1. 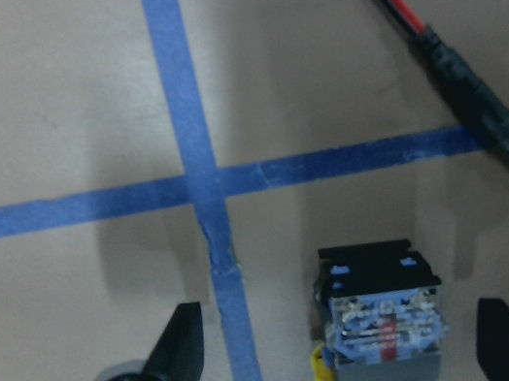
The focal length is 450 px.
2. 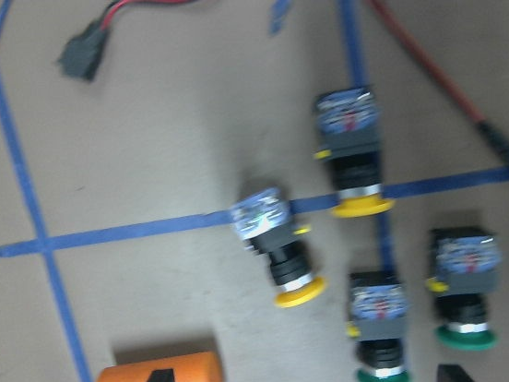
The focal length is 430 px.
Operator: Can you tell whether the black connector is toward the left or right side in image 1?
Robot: right
